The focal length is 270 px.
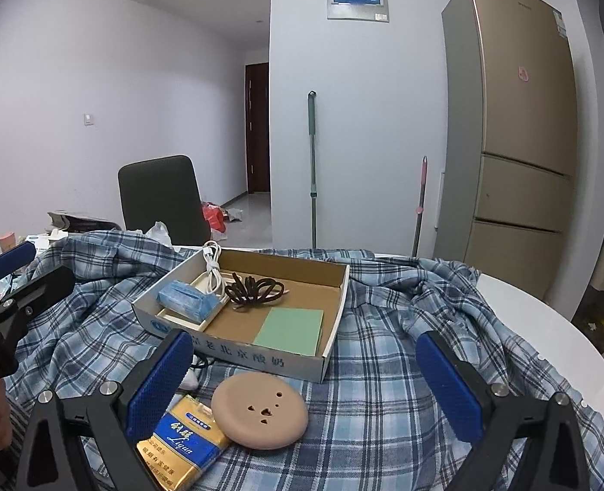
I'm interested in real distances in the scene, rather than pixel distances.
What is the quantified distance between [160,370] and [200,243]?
127.4cm

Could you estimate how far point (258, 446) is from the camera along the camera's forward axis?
15.2cm

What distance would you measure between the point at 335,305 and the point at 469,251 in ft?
2.700

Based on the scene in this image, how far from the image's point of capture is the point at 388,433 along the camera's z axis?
0.584ft

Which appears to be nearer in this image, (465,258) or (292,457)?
(292,457)

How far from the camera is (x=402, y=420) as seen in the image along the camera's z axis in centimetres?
18.8

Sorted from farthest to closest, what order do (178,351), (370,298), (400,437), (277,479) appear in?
(370,298)
(400,437)
(277,479)
(178,351)

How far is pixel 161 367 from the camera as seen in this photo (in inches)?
3.03

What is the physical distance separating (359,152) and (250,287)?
3.804 ft

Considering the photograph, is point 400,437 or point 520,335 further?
point 520,335

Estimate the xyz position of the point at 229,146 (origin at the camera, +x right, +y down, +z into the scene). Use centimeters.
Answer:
(-102.6, -141.2, 351.9)

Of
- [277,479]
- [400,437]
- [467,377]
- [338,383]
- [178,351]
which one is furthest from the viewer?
[338,383]

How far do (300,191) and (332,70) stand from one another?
0.699 m

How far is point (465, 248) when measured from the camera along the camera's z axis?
0.930 m

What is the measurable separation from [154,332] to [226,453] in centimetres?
18.2

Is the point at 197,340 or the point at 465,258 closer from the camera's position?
the point at 197,340

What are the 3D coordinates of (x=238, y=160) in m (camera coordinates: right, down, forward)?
(-0.971, -1.301, 3.830)

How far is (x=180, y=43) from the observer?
195.7 centimetres

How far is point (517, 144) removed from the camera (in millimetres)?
686

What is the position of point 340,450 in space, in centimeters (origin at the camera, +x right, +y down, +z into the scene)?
(3.2, 16.6, 16.6)

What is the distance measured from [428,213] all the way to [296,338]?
1.300m

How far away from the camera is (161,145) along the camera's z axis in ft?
6.981

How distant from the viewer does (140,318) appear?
27.9cm
